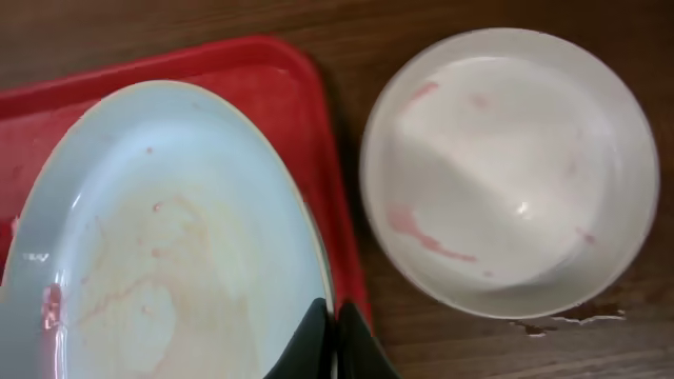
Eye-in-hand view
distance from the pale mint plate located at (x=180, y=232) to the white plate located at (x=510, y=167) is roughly 20.8 cm
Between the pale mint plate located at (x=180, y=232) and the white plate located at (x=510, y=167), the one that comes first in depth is the pale mint plate.
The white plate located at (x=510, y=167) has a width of 18.7 cm.
